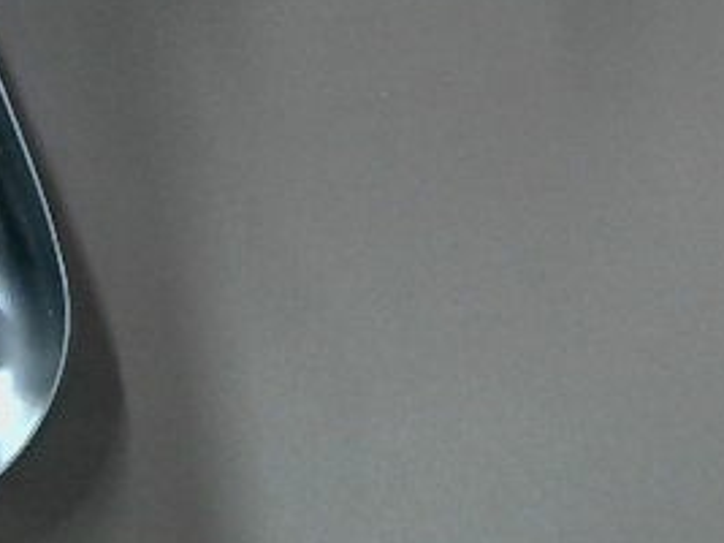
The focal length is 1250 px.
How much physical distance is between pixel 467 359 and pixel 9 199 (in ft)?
0.43

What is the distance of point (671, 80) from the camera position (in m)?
0.34

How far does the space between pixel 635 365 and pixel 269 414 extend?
0.10 m

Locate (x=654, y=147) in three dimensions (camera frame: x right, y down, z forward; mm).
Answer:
(79, -33, 338)

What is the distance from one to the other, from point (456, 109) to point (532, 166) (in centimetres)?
2.6

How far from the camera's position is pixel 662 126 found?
0.34 metres

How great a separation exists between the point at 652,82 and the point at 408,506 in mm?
133

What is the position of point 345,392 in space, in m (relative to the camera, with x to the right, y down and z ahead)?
(-0.005, 0.033, 0.348)

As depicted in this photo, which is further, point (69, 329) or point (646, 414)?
point (646, 414)

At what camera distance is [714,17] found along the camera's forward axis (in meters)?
0.33

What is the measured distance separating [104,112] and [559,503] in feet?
0.54

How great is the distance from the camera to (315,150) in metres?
0.34

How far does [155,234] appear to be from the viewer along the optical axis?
343 millimetres

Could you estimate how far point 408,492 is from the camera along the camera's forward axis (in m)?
0.35

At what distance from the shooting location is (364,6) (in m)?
0.34

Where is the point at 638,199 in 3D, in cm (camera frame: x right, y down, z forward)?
(7.5, -2.0, 34.0)

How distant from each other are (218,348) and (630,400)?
0.373 feet

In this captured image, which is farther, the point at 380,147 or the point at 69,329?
the point at 380,147

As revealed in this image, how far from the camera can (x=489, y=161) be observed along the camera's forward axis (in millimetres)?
339

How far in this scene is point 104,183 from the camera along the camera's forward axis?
0.34 meters
